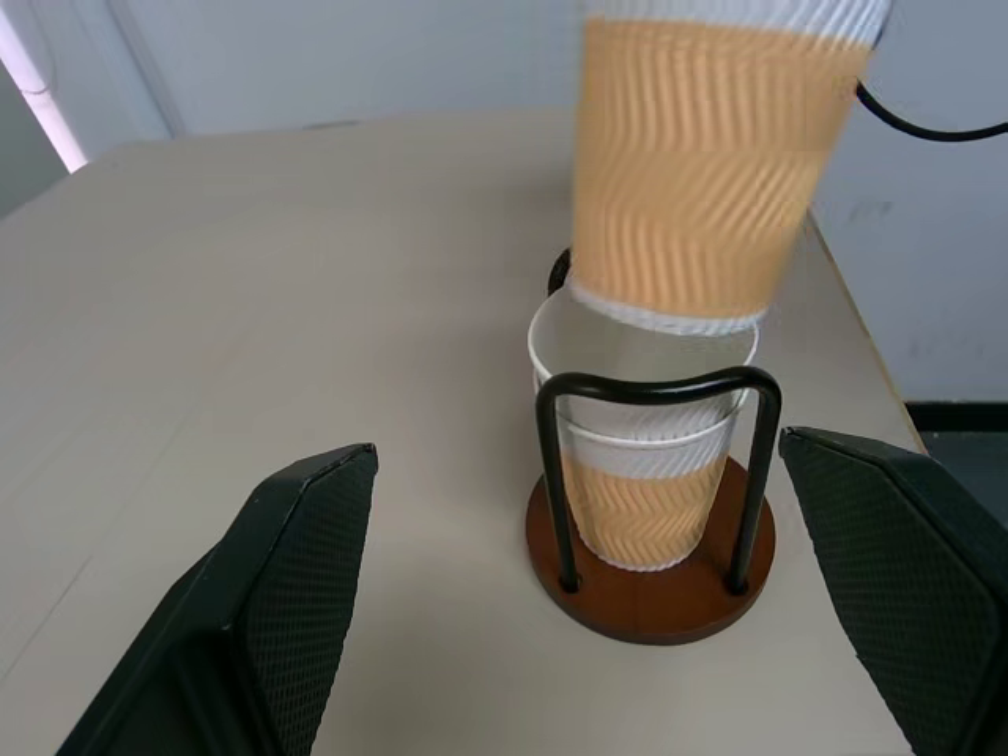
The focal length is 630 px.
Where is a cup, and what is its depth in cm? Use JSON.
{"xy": [715, 103], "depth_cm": 13.5}
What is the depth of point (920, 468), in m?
0.076
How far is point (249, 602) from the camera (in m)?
0.062
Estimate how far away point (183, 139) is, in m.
0.733
